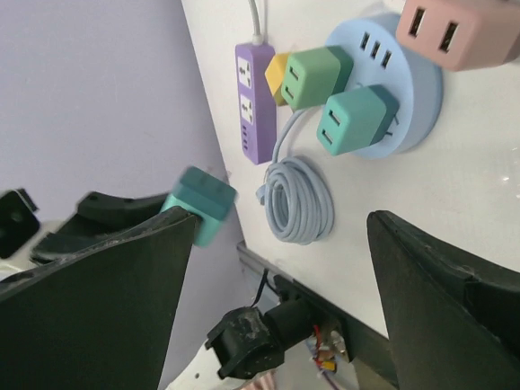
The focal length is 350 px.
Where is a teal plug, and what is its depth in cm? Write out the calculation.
Position in the image: (202, 194)
Endpoints: (172, 189), (222, 221)
Apparent span = sqrt((222 - 172)**2 + (221 - 189)**2) = 59 px
Real span ~ 3.9 cm
Distance from the camera = focal length * real span / apparent span = 350 * 3.9 / 59 = 23.1 cm
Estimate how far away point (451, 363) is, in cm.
7.7
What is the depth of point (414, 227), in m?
0.115
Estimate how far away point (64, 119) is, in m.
0.634
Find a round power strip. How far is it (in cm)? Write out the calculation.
Position in the image: (386, 64)
Endpoints: (373, 17), (406, 149)
Apparent span = sqrt((406 - 373)**2 + (149 - 17)**2) = 136 px
Real span ~ 9.6 cm
Distance from the camera = focal length * real span / apparent span = 350 * 9.6 / 136 = 24.7 cm
